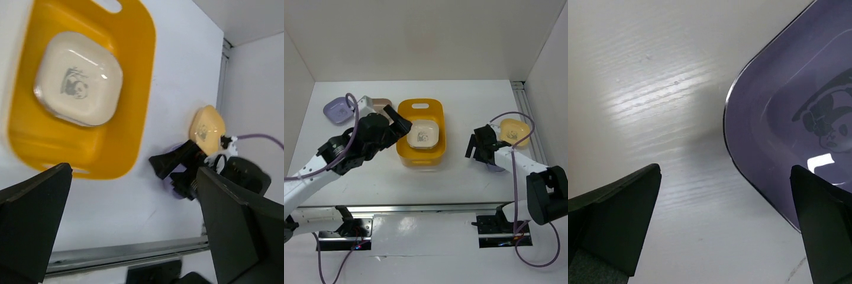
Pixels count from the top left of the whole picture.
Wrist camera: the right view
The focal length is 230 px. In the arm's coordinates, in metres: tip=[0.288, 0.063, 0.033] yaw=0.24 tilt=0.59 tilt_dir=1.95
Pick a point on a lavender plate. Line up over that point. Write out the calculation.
Lavender plate: at (835, 119)
Where the gripper would land: (728, 156)
Offset right in the picture ≈ 0.074 m
Offset up in the picture ≈ 0.029 m
Picture right, in the arm's axes = (cos(yaw), sin(yaw)) = (cos(0.24), sin(0.24)) = (0.971, 0.238)
Picture up, in the arm's axes = (-sin(yaw), cos(yaw)) = (-0.238, 0.971)
Move = offset right · picture right + offset up · picture up = 0.074 · (0.971, 0.238) + 0.029 · (-0.238, 0.971) = (0.065, 0.046) m
Goal = tip + move = (0.288, 0.063) + (0.065, 0.046) = (0.353, 0.109) m
Length of the move = √(0.065² + 0.046²) = 0.080 m
Already lined up (within 0.02 m)? 0.080 ≥ 0.02, so no
